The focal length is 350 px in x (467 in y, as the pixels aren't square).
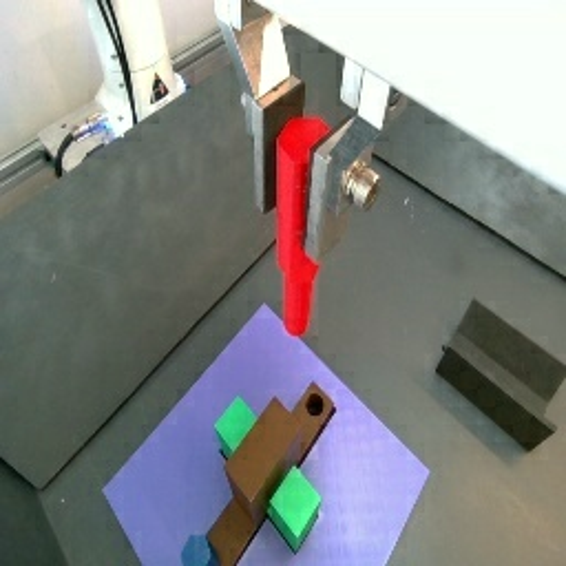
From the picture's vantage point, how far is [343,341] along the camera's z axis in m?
0.472

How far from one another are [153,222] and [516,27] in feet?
1.446

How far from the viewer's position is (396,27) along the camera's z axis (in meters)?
0.068

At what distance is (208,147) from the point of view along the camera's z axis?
490mm

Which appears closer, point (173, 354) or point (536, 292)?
point (173, 354)

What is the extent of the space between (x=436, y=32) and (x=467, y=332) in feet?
1.526

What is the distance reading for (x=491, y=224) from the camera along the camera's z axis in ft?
1.821

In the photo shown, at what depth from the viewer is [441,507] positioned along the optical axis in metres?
0.373

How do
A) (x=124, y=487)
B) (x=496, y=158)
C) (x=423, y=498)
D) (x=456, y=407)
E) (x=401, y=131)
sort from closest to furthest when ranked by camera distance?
(x=124, y=487) < (x=423, y=498) < (x=456, y=407) < (x=496, y=158) < (x=401, y=131)

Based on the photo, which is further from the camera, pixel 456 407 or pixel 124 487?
pixel 456 407

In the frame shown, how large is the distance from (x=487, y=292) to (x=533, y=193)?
13.9 centimetres

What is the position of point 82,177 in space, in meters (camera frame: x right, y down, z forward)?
(-0.227, -0.095, 0.403)

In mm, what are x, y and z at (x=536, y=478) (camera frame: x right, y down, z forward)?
(291, 163, 385)

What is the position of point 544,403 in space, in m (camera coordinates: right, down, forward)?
(0.328, 0.108, 0.418)

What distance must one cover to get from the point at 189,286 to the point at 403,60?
0.432 metres

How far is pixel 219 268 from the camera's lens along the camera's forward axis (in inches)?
19.66

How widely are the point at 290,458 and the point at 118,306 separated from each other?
0.262m

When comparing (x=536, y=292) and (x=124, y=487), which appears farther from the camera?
(x=536, y=292)

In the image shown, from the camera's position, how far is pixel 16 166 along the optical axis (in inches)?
27.30

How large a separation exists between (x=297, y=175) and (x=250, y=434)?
191mm

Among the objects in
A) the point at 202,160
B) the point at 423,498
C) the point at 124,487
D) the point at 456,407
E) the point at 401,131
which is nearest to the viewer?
the point at 124,487

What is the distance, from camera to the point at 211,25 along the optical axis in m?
0.963

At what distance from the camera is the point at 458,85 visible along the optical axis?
0.212 ft
